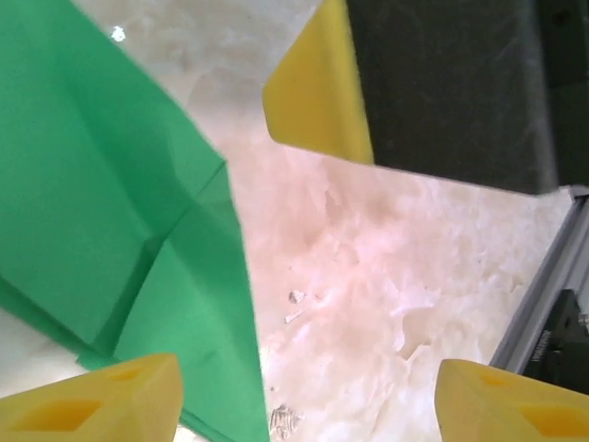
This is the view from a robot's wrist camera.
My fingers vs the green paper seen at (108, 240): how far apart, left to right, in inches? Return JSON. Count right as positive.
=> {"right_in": -2.9}
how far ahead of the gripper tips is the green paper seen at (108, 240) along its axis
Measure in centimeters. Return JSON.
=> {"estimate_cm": 6.6}
